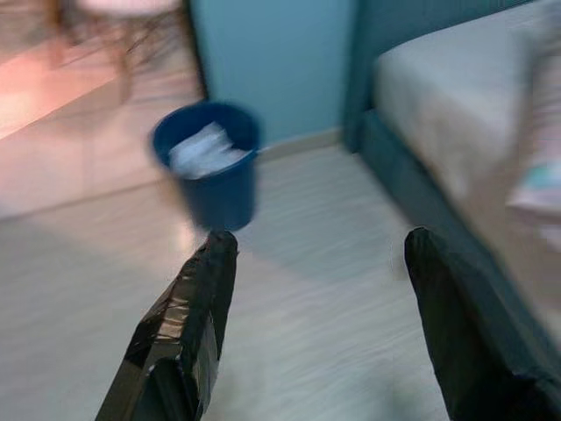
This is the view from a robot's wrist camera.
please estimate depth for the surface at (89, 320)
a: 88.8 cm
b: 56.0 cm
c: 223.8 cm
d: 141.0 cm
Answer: a
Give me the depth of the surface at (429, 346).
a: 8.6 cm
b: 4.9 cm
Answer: a
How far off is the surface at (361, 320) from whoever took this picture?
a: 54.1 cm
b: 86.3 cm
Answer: b
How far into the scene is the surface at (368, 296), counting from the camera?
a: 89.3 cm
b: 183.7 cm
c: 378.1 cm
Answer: a
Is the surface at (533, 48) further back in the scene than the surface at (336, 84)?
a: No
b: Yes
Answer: a
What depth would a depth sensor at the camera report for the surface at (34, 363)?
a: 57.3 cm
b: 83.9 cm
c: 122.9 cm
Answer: b
